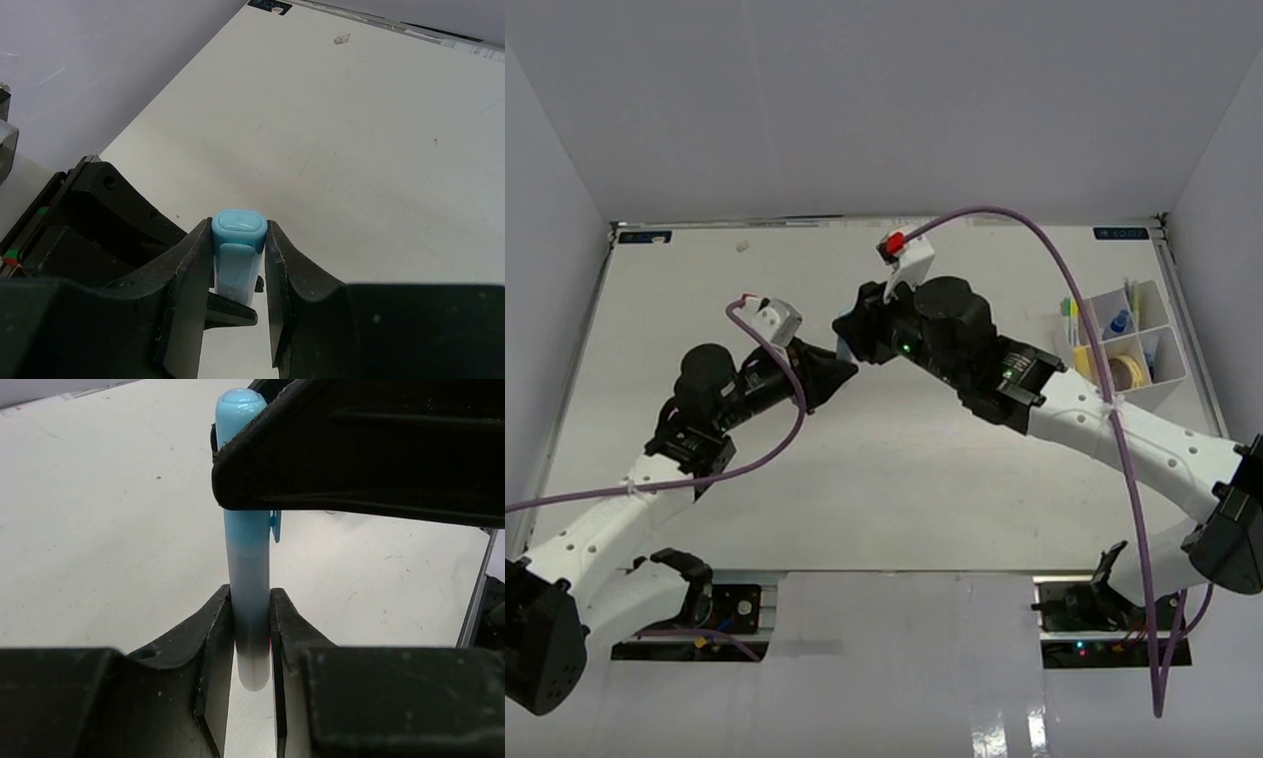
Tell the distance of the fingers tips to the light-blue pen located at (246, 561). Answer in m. 0.041
